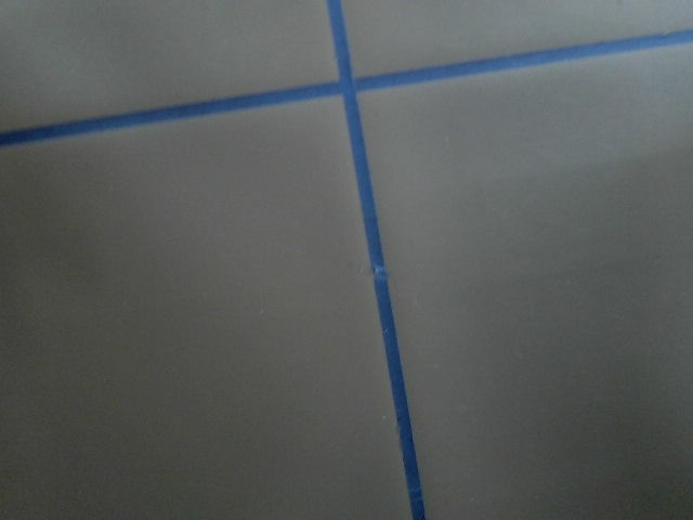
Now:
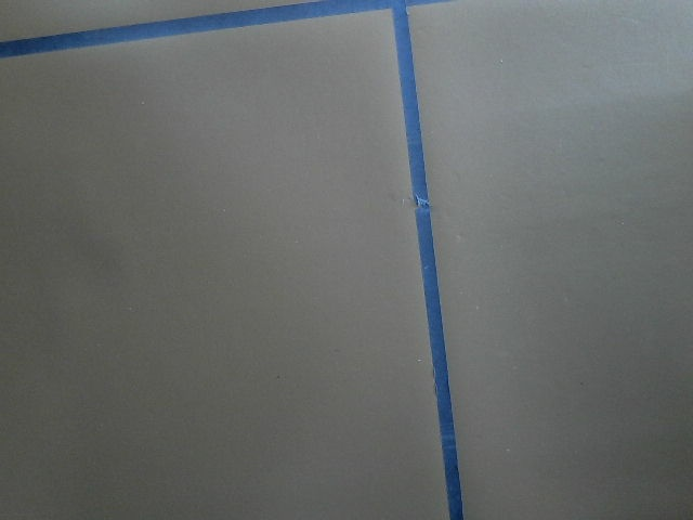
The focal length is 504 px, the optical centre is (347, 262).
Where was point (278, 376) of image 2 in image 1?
[250, 440]
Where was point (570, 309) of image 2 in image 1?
[522, 363]
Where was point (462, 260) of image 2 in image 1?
[420, 323]
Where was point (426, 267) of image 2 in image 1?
[386, 330]
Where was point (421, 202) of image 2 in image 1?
[378, 270]
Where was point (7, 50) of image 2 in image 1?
out of view
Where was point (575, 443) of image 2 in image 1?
[535, 489]
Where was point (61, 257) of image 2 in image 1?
[38, 336]
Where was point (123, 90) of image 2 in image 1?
[94, 178]
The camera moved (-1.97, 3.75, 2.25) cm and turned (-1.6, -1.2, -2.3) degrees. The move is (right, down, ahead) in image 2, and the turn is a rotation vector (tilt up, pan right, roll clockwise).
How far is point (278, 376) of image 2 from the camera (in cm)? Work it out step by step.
Same point in image 1: (250, 440)
Lens distortion: small
With the camera's turn undone = (250, 440) rotated by (1.6, 1.2, 2.3) degrees = (255, 420)
Shift in y = 420 - 376 = 44 px
Pixels from centre = 420 - 262 = 158 px
Depth = (focal length * move down - pixels from centre * move ahead) / shift = (504 * 3.75 - 158 * 2.25) / 44 = (1890 - 355.5) / 44 = 1534.5 / 44 = 34.9 cm
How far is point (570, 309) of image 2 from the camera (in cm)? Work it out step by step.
Same point in image 1: (522, 363)
Lens distortion: small
With the camera's turn undone = (522, 363) rotated by (1.6, 1.2, 2.3) degrees = (529, 356)
Shift in y = 356 - 309 = 47 px
Pixels from centre = 356 - 262 = 94 px
Depth = (focal length * move down - pixels from centre * move ahead) / shift = (504 * 3.75 - 94 * 2.25) / 47 = (1890 - 211.5) / 47 = 1678.5 / 47 = 35.7 cm
